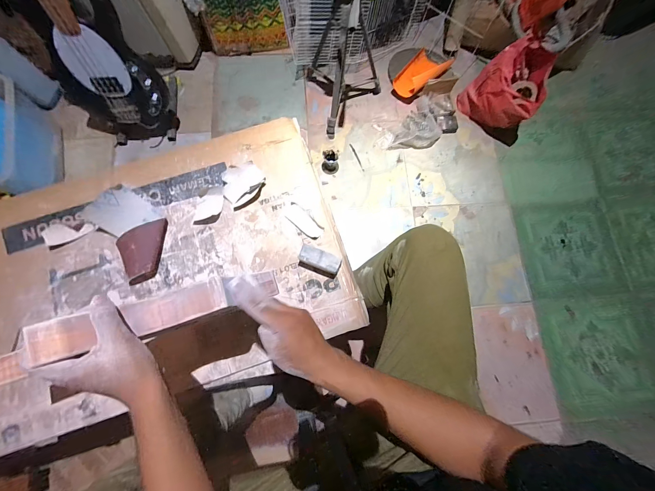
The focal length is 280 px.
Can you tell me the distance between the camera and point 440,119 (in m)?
1.174

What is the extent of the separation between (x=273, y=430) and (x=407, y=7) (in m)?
1.668

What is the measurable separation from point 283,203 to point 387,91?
0.870 meters

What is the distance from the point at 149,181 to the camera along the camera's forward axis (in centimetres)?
64.8

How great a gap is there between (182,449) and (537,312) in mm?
1211

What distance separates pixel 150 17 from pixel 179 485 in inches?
55.98

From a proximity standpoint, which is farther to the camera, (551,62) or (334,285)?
(551,62)

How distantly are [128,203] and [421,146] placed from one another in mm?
1025

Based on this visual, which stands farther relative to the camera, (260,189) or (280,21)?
(280,21)

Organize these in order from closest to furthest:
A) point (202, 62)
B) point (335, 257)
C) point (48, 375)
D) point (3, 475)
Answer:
point (48, 375)
point (335, 257)
point (3, 475)
point (202, 62)

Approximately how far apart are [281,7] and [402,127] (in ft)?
2.125

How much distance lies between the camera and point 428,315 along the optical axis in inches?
18.97

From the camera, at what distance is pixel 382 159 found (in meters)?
1.170

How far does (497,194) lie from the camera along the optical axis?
113.4 cm

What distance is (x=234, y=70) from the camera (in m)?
1.232

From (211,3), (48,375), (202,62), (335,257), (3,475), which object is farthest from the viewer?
(202,62)

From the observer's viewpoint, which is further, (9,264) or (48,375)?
(9,264)

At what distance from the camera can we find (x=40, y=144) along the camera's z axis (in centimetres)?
106.6

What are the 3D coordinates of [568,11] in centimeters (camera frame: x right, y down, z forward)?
(98.9, -96.0, 116.3)

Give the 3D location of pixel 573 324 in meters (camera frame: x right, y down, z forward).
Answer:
(0.901, 0.288, 1.034)

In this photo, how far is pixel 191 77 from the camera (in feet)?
4.007

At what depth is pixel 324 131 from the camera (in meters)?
1.210

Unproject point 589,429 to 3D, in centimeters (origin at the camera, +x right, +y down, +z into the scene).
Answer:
(91.4, 64.4, 98.9)
